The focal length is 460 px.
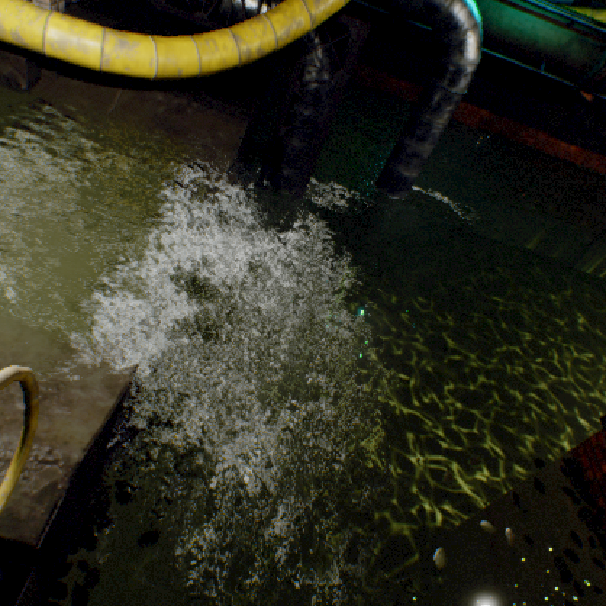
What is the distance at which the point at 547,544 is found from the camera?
557 centimetres

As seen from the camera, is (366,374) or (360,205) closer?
(366,374)

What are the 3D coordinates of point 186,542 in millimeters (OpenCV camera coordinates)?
(-1699, 3416, 6855)

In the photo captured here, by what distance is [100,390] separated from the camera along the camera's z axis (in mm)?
2797

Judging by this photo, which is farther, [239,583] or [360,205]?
[360,205]

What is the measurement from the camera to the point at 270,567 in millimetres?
7320

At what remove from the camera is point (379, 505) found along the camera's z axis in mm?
8202

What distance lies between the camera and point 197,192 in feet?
15.2

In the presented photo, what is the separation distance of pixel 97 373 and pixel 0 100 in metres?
3.54

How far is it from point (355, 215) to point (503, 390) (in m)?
6.35

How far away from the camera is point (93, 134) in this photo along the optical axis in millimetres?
4667

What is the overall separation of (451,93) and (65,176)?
5.67 meters

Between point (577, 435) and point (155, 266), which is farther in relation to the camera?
point (577, 435)

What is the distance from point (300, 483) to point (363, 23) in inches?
283

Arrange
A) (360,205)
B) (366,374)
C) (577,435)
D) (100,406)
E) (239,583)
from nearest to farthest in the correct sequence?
(100,406) < (239,583) < (366,374) < (577,435) < (360,205)

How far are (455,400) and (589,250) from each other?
305 inches

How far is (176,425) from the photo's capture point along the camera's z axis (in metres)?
4.12

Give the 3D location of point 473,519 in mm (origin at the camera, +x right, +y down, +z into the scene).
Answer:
(2377, 3025, 6932)

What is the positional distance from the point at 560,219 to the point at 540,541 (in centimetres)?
1171

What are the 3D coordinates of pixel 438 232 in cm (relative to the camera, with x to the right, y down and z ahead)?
(426, -228, 1485)

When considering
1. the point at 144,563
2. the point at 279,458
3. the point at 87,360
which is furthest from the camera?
the point at 279,458

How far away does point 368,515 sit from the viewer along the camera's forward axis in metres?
8.08

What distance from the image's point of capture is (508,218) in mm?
14592
